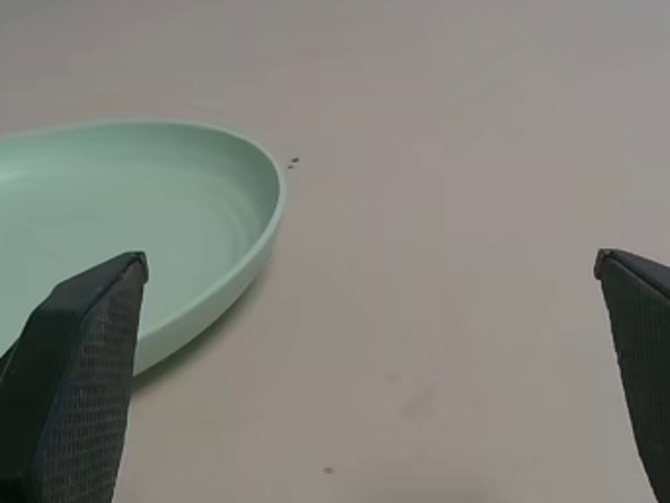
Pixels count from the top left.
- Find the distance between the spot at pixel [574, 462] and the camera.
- 0.183 meters
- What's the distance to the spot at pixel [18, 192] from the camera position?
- 0.328 meters
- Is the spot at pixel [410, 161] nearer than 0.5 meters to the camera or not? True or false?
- true
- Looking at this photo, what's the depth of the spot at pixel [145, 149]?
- 0.338 meters
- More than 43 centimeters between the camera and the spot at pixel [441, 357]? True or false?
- false
